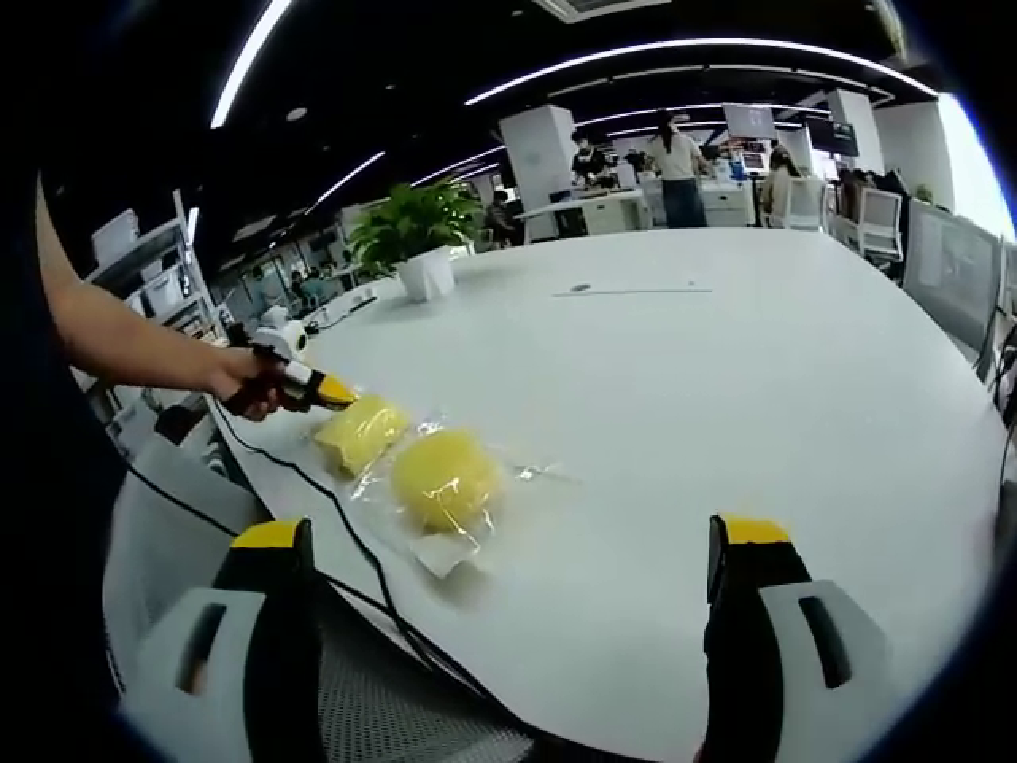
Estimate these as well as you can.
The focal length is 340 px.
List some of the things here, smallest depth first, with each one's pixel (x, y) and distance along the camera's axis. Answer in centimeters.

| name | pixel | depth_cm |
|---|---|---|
| yellow sponge in plastic | [445, 479] | 22.3 |
| yellow sponge in plastic | [359, 434] | 32.7 |
| green potted plant | [410, 236] | 76.1 |
| white desk | [726, 204] | 219.9 |
| white office chair | [652, 188] | 255.1 |
| white desk | [615, 212] | 282.7 |

